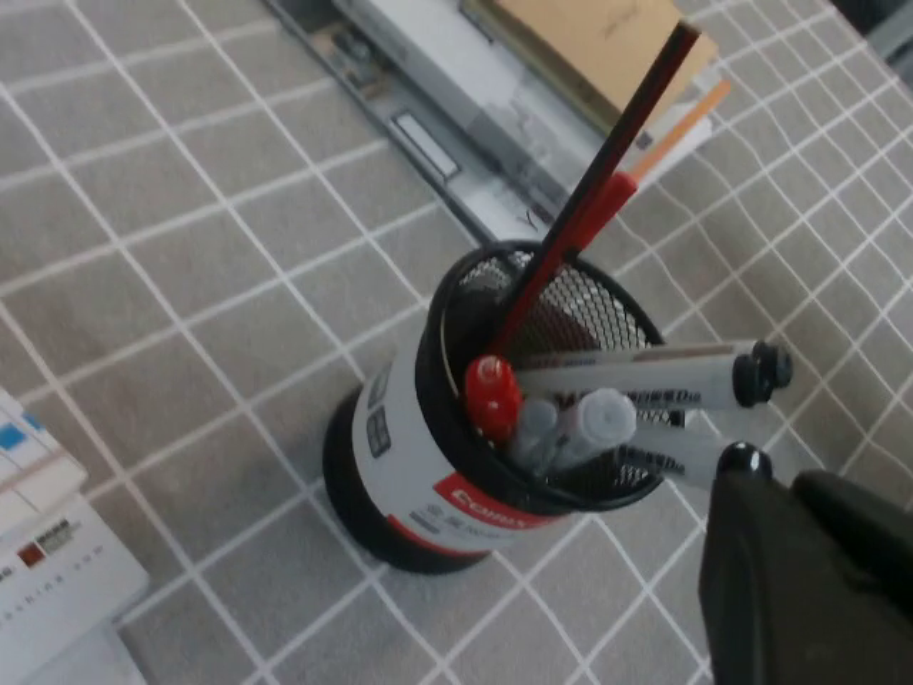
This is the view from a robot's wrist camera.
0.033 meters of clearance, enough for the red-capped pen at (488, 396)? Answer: yes
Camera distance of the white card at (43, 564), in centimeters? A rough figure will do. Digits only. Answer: 26
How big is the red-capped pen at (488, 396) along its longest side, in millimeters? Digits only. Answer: 24
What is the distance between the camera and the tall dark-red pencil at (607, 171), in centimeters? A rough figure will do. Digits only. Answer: 24
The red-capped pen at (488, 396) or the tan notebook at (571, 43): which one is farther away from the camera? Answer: tan notebook
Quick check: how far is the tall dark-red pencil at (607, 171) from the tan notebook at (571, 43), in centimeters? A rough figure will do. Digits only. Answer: 24
